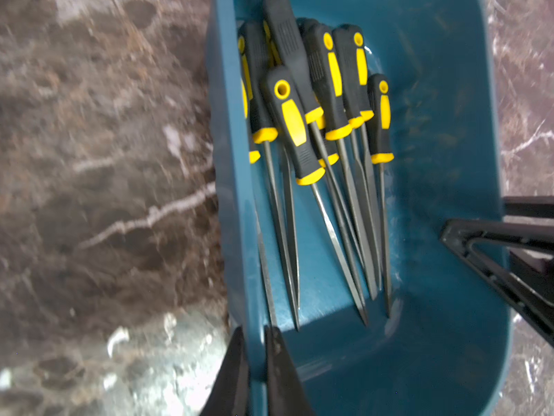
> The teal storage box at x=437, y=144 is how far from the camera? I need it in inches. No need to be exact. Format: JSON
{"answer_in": 7}
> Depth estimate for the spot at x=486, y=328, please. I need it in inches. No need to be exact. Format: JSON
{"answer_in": 6}
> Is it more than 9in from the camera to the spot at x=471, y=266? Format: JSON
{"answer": false}
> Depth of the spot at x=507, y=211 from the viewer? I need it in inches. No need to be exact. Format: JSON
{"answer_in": 6}
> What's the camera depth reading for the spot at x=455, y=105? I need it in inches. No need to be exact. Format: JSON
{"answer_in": 6}
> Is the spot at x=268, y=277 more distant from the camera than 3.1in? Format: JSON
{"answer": true}
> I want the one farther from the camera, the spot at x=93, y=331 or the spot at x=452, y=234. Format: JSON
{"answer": "spot at x=452, y=234"}
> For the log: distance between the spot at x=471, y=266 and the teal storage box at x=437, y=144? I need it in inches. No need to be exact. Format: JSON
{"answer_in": 3}
